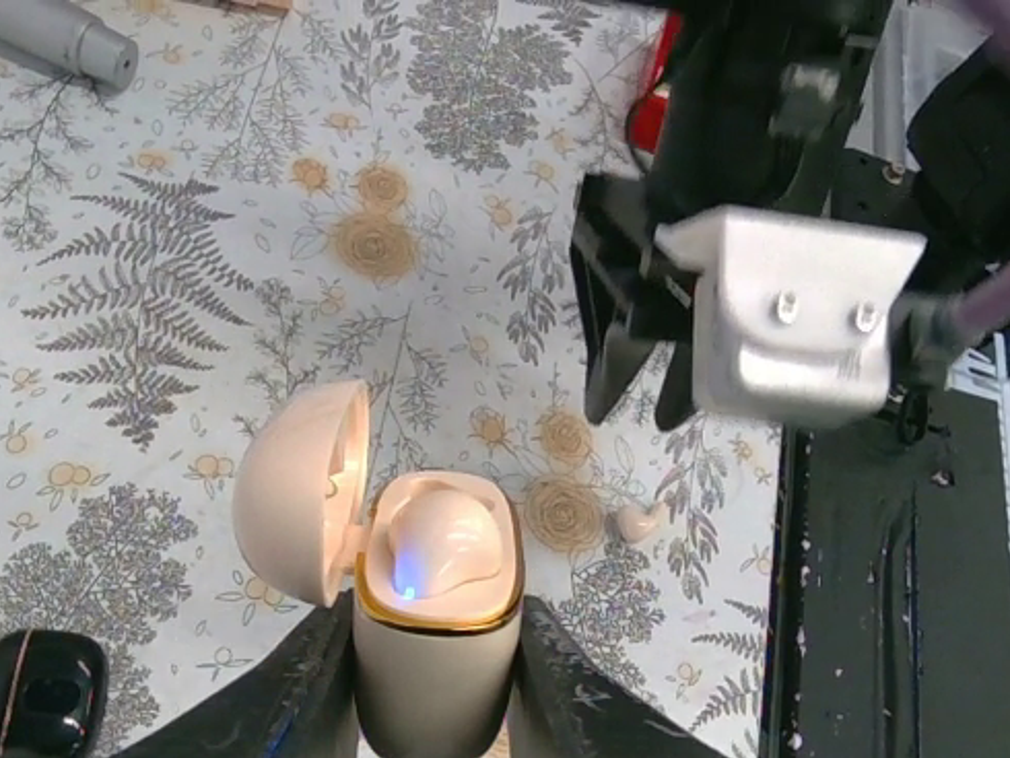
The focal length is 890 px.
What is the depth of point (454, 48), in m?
0.54
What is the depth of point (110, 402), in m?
0.39
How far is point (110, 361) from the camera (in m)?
0.40
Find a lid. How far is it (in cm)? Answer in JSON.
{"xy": [304, 462], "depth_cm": 11.3}
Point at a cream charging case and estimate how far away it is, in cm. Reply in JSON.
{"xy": [438, 639], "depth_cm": 10.9}
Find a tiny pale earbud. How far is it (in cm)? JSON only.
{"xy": [444, 534], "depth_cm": 11.4}
